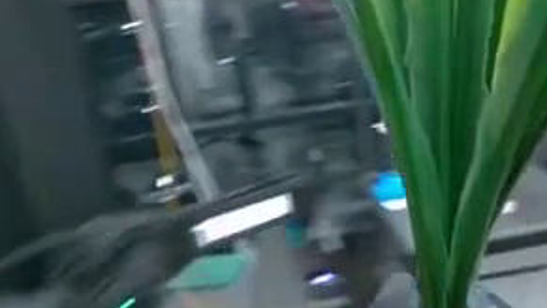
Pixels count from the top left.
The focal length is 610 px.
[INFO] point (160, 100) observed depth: 3.77 metres
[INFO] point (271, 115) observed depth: 3.79 metres
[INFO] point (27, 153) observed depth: 2.72 metres
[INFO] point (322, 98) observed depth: 3.75 metres
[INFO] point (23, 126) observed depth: 2.69 metres
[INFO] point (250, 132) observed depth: 3.82 metres
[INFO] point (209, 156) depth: 3.85 metres
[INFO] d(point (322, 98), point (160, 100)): 0.95 metres
